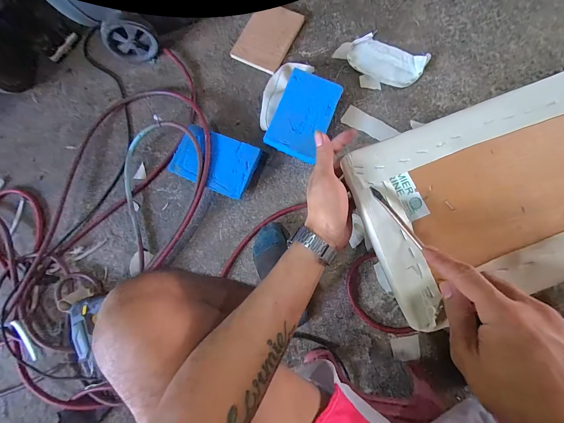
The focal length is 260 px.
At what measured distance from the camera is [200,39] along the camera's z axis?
0.791m

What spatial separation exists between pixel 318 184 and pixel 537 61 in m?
0.860

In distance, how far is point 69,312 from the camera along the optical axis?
643 mm

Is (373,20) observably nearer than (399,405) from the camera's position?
No

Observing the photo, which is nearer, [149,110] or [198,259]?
[198,259]

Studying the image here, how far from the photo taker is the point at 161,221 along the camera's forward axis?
71.0 cm

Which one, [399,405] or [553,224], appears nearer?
[553,224]

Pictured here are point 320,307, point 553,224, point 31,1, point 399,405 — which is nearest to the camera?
point 553,224

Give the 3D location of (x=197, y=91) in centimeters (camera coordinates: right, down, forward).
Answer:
(-24.4, -34.6, 76.1)

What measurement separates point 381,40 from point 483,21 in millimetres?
276

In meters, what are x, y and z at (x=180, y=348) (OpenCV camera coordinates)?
(-0.097, 0.130, 0.251)

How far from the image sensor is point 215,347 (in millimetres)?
235

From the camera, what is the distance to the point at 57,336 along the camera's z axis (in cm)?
66.9

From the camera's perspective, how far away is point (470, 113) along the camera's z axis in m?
0.278

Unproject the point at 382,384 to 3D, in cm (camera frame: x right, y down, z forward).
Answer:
(23.6, 40.4, 61.4)

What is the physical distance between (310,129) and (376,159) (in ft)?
1.359

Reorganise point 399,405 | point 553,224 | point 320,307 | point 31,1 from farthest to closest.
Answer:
1. point 31,1
2. point 320,307
3. point 399,405
4. point 553,224

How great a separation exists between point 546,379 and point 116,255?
2.726ft

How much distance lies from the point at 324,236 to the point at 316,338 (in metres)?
0.470

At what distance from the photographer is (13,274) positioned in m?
0.691

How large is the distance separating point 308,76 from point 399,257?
0.575 meters

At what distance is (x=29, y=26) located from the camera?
0.765 m

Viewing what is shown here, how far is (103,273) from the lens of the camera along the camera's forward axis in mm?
716
